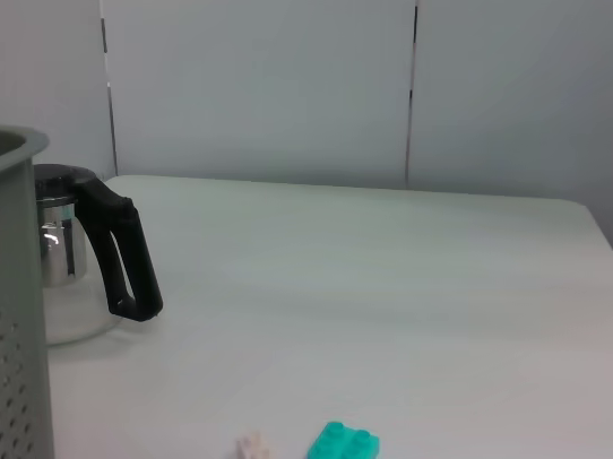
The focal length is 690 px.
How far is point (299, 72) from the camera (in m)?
0.825
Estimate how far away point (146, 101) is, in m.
0.881
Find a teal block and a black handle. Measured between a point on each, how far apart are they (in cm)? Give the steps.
Teal block: pixel (339, 441), depth ~ 38.3 cm
Black handle: pixel (106, 215), depth ~ 46.9 cm
Difference across the image ~ 19.0 cm
Depth difference = 46.9 - 38.3 = 8.6 cm
Total distance = sqrt(difference across the image**2 + depth difference**2) = sqrt(19.0**2 + 8.6**2) = 20.9 cm
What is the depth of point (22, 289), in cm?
29.4
